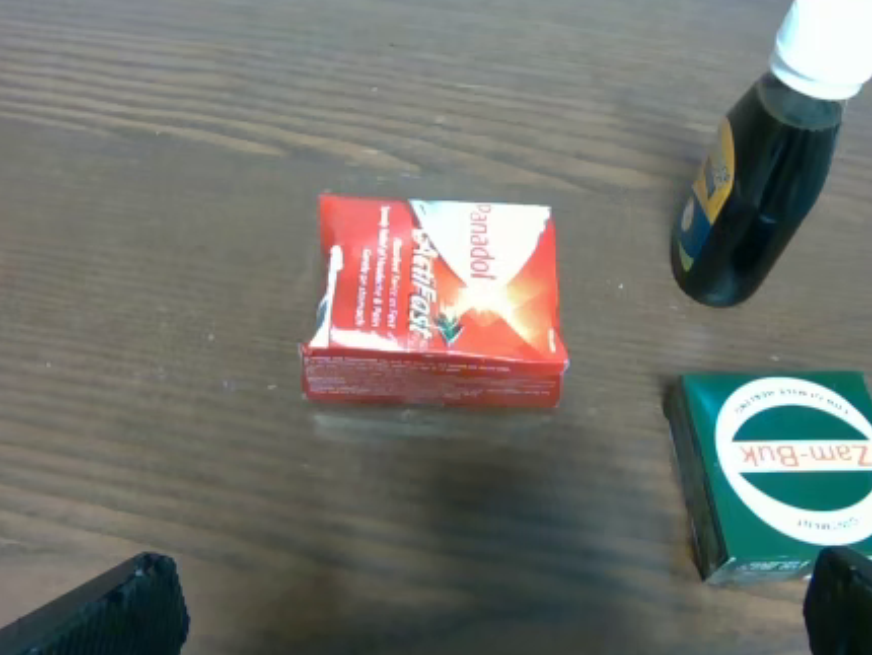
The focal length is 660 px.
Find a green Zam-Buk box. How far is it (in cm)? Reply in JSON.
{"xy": [795, 489], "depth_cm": 19.6}
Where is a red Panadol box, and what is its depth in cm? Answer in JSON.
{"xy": [437, 313], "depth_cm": 21.3}
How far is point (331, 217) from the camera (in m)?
0.230
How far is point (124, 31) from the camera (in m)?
0.341
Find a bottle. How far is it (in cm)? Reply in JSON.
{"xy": [761, 179], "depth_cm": 21.9}
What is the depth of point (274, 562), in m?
0.196
